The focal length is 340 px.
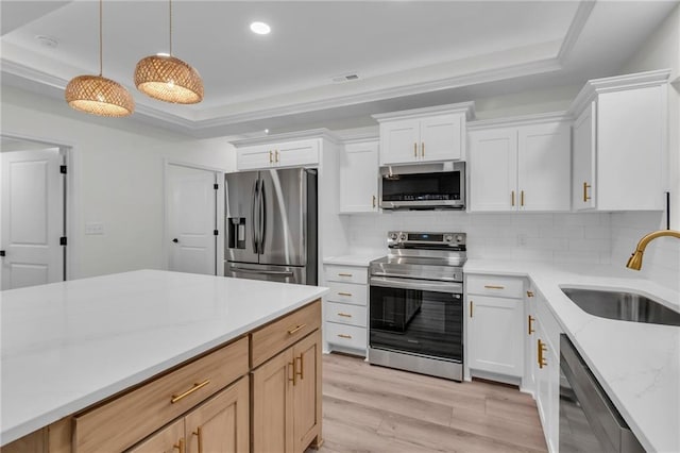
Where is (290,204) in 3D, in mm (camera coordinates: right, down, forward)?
(-478, -211, 3301)

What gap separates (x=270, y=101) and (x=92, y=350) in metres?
3.50

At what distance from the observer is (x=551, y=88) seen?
301 centimetres

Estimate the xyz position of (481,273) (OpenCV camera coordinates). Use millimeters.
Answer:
(1107, 369, 2664)

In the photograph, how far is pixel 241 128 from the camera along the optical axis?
14.1 ft

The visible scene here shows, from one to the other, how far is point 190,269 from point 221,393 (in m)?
4.72

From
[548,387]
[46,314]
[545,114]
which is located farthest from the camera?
[545,114]

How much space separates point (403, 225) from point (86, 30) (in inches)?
125

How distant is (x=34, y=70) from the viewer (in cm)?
287

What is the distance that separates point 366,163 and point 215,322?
2.55 m

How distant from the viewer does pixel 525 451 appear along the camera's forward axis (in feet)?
6.32

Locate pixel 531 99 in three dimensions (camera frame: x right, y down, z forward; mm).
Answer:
(1737, -1150, 3092)

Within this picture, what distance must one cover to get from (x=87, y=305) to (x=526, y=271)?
268 centimetres

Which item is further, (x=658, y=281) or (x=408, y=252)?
(x=408, y=252)

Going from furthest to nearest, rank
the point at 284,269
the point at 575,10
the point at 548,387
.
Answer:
the point at 284,269 > the point at 575,10 > the point at 548,387

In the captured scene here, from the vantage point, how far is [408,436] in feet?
6.80

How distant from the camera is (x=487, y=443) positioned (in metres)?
2.00

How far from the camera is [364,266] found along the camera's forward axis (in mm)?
3129

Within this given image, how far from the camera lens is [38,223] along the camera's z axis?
3555 millimetres

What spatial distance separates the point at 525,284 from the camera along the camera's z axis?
254 cm

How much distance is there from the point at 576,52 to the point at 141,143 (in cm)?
437

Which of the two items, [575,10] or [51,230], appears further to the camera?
[51,230]
